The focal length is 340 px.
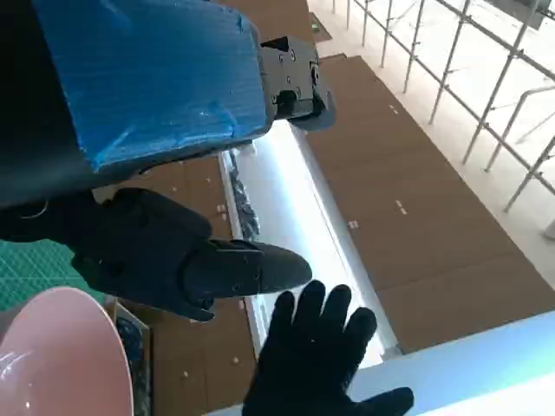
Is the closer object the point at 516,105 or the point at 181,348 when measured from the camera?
the point at 181,348

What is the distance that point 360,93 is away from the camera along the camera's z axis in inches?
105.92

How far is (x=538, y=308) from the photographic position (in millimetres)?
1576

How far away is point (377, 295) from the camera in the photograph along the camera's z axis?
1.716 metres

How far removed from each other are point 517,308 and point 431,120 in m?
1.749

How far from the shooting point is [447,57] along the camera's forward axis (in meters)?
2.938

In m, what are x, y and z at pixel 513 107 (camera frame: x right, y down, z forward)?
(1.756, -0.757, 2.490)

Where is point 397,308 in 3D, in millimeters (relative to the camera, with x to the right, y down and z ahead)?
(596, 482, 1667)

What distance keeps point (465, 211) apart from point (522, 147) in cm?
97.4

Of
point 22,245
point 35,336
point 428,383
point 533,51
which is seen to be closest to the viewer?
point 35,336

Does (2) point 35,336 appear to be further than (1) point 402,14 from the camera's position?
No

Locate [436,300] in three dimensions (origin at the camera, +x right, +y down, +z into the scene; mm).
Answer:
(786, 442, 1658)

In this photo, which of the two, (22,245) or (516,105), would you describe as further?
(516,105)

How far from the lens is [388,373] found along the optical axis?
3.123ft

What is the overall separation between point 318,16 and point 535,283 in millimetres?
3837

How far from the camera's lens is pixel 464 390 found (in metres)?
0.920

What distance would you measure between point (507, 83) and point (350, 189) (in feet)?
5.202

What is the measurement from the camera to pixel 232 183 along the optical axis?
2.702 meters

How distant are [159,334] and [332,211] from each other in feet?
4.030

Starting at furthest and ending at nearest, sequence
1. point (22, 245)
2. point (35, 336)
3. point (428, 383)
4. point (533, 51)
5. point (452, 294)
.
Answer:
1. point (533, 51)
2. point (452, 294)
3. point (428, 383)
4. point (22, 245)
5. point (35, 336)

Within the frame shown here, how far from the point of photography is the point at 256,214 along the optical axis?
259.4 cm

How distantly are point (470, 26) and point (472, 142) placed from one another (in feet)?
3.219

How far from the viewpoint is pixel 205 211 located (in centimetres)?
226.0
